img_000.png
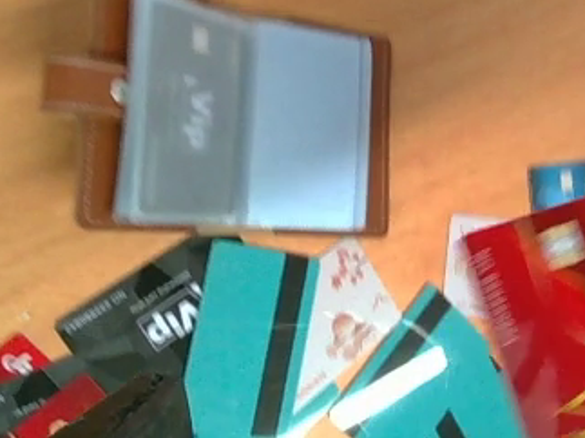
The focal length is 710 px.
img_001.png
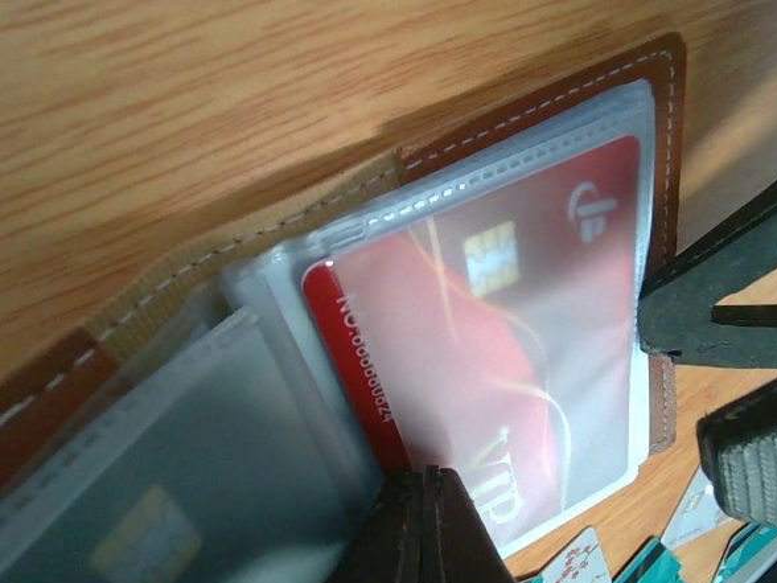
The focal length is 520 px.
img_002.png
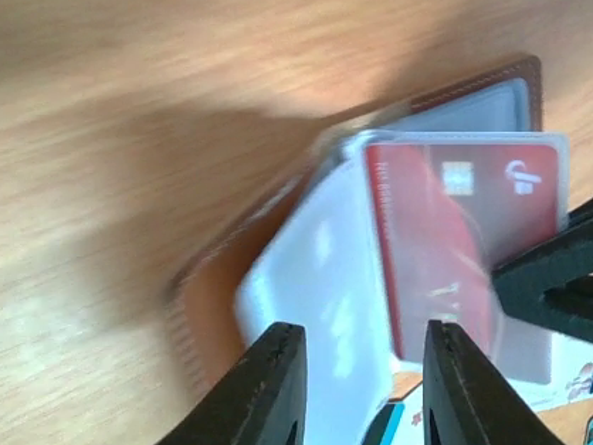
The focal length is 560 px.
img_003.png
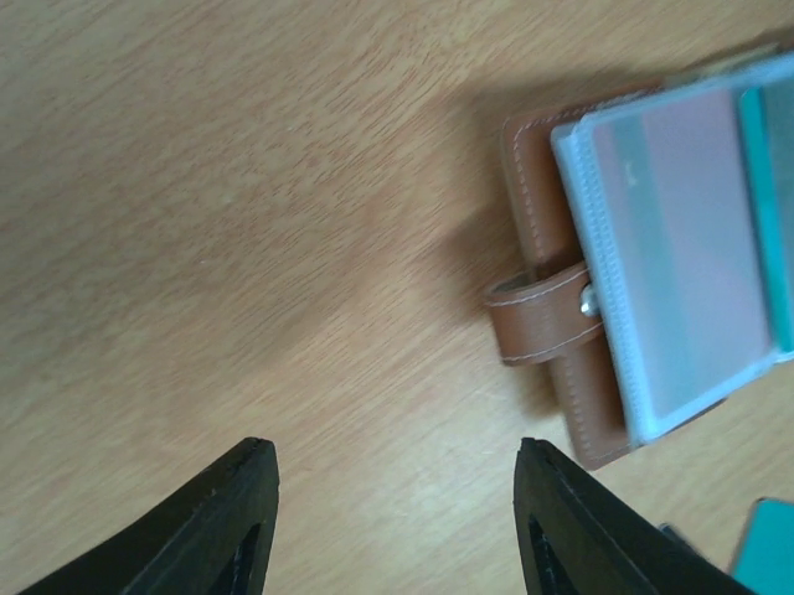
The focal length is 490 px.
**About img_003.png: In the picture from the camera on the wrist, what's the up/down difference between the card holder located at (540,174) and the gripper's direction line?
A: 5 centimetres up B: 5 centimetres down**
A

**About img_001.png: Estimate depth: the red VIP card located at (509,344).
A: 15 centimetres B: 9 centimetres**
B

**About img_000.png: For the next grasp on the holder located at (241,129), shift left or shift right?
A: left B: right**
A

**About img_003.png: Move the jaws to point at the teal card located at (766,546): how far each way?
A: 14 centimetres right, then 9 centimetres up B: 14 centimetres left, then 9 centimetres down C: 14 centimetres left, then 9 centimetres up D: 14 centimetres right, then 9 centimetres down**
D

